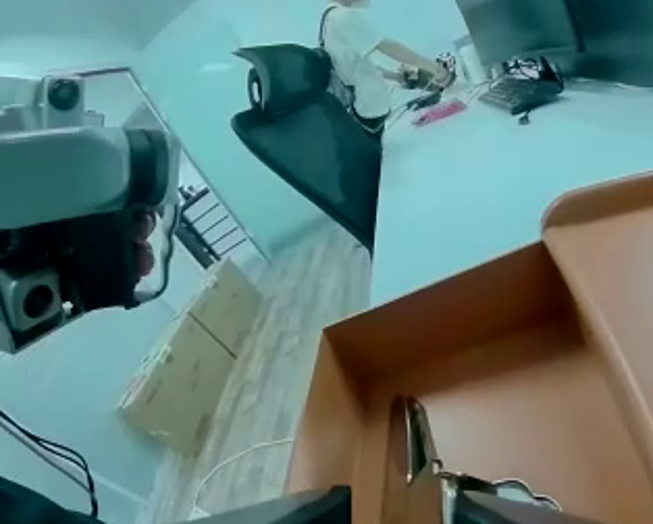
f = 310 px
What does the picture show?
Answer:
An open brown box sits at the edge of a white desk, with a robotic device on the left and a dark office chair and a person in the background.
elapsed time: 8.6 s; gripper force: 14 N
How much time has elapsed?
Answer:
The elapsed time is 8.6 s.
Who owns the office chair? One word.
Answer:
Unknown
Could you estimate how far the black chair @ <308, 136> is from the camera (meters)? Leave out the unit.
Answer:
0.7
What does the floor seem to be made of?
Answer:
It seems to be made of wood or wood-look planks.
